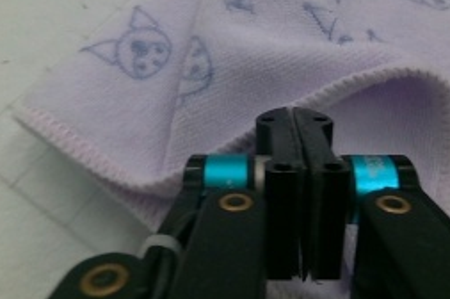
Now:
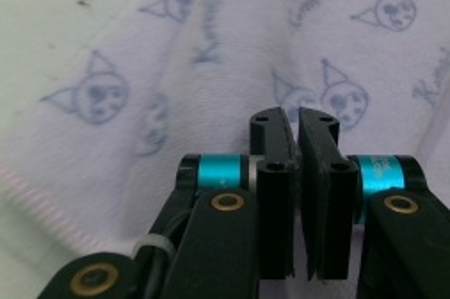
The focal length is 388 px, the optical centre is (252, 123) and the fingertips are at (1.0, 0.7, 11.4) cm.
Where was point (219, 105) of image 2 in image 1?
[264, 66]
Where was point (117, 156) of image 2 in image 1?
[159, 112]
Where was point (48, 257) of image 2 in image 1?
[79, 216]
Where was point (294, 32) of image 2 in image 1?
[340, 0]
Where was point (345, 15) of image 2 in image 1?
out of view
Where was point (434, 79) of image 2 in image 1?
out of view
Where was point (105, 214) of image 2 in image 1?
[147, 168]
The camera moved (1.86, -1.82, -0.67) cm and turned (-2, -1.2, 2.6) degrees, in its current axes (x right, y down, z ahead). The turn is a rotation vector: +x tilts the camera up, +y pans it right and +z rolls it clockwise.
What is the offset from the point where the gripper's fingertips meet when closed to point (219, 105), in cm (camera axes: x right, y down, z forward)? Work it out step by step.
In image 1: (264, 66)
Lens distortion: small
Corrected for the turn = (264, 66) rotated by (2, 1.2, -2.6) degrees = (269, 51)
Shift in y = 51 - 105 = -54 px
Pixels from centre = 51 - 123 = -72 px
Depth = (focal length * move down - pixels from centre * move ahead) / shift = (388 * (-1.82) - (-72) * (-0.67)) / (-54) = (-706.16 - 48.24) / (-54) = -754.4 / (-54) = 14.0 cm
Right of the camera = (x - centre x) * depth / focal length = (219 - 252) * 14.0 / 388 = -1.2 cm
Down from the camera = (y - centre y) * depth / focal length = (105 - 123) * 14.0 / 388 = -0.6 cm
From the fingertips = (right, down, depth) - fingertips = (-1.2, -0.6, 14.0) - (1.0, 0.7, 11.4) = (-2.2, -1.3, 2.6) cm
Is that point where the fingertips would close? no
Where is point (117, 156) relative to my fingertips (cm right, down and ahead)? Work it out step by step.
In image 1: (159, 112)
Lens distortion: small
Corrected for the turn = (159, 112) rotated by (2, 1.2, -2.6) degrees = (167, 103)
Shift in y = 103 - 156 = -53 px
Pixels from centre = 103 - 123 = -20 px
Depth = (focal length * move down - pixels from centre * move ahead) / shift = (388 * (-1.82) - (-20) * (-0.67)) / (-53) = (-706.16 - 13.4) / (-53) = -719.56 / (-53) = 13.6 cm
Right of the camera = (x - centre x) * depth / focal length = (117 - 252) * 13.6 / 388 = -4.7 cm
Down from the camera = (y - centre y) * depth / focal length = (156 - 123) * 13.6 / 388 = 1.2 cm
From the fingertips = (right, down, depth) - fingertips = (-4.7, 1.2, 13.6) - (1.0, 0.7, 11.4) = (-5.7, 0.5, 2.2) cm
Is that point where the fingertips would close? no
